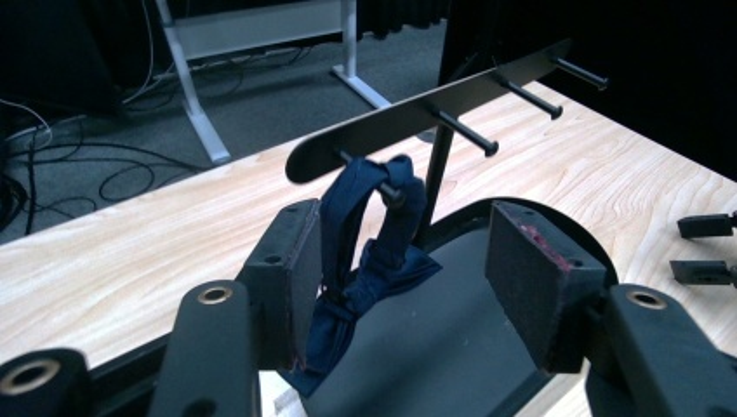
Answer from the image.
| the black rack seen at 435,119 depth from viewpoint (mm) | 207 |
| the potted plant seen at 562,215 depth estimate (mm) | not in this picture |
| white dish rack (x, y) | not found |
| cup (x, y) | cup not found |
